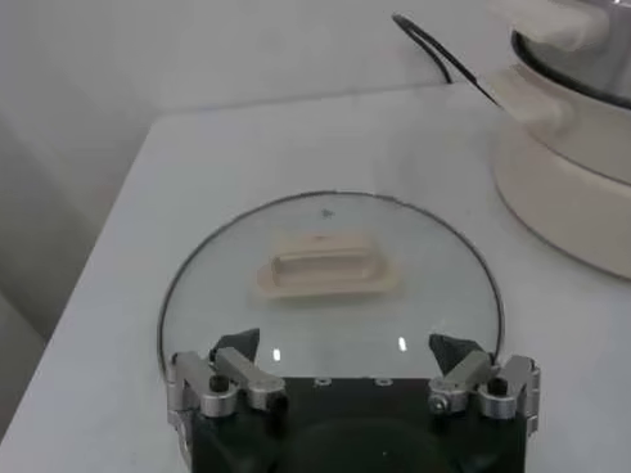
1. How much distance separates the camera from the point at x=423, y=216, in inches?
16.6
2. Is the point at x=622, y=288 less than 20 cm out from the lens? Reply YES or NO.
NO
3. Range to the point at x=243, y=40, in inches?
22.9
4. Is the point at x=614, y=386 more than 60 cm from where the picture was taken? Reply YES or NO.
NO
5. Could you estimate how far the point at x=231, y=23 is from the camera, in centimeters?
56.8
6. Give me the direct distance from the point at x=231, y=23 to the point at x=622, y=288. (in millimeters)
542
